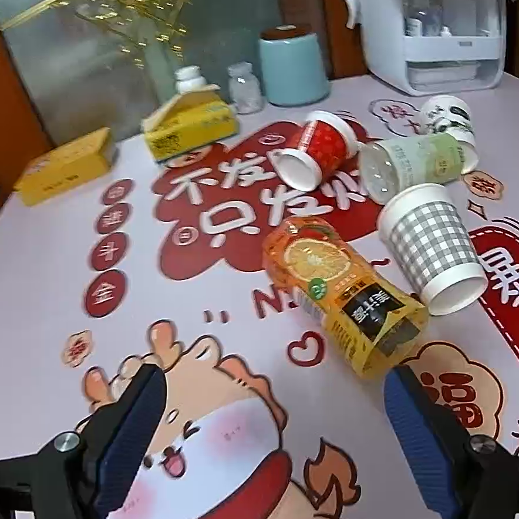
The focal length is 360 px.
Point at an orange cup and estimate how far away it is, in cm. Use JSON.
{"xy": [347, 297], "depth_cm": 22.4}
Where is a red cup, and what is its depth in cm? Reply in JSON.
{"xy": [320, 150], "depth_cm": 36.4}
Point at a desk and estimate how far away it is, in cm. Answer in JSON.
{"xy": [215, 291], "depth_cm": 32.4}
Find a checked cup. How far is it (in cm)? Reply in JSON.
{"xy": [435, 247], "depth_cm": 23.9}
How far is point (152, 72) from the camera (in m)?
0.585
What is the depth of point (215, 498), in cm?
20.4
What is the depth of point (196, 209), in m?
0.413
